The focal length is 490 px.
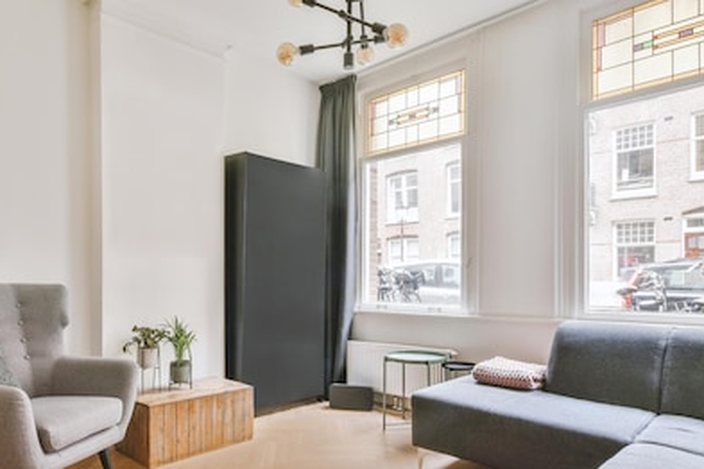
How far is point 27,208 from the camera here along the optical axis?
9.31ft

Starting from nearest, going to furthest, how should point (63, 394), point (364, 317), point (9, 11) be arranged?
point (63, 394) < point (9, 11) < point (364, 317)

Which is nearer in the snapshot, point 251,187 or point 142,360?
point 142,360

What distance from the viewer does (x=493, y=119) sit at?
151 inches

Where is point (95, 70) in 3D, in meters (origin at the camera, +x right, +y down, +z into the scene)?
(-1.66, -1.05, 3.16)

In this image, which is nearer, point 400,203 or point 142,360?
point 142,360

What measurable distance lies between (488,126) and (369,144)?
120 centimetres

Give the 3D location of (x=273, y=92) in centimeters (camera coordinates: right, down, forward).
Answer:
(-71, -123, 443)

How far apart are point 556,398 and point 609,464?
3.00 feet

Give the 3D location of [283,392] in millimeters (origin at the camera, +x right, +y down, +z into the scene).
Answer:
(-561, 1298, 3848)

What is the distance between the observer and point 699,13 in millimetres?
3205

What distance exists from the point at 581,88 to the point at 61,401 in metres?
3.64

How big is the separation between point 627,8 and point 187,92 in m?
2.94

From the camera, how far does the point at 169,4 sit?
3435 millimetres

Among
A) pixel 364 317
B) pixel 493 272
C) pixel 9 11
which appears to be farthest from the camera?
pixel 364 317

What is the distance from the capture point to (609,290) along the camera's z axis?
3311 mm

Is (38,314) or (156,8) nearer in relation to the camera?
(38,314)

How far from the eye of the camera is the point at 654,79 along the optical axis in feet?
10.8

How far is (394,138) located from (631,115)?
1807 mm

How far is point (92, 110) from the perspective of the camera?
3.16 meters

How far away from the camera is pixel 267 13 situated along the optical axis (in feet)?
12.0

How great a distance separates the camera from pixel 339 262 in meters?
4.49

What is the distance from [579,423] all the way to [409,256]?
224cm
